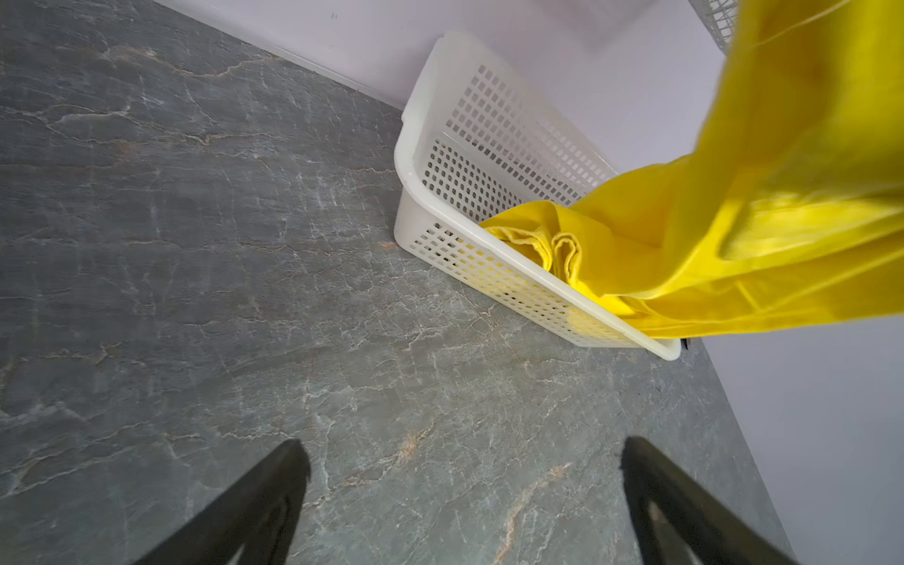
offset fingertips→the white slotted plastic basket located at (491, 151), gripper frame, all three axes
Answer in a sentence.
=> It needs 5.1 centimetres to the right, 3.6 centimetres up and 40.6 centimetres forward.
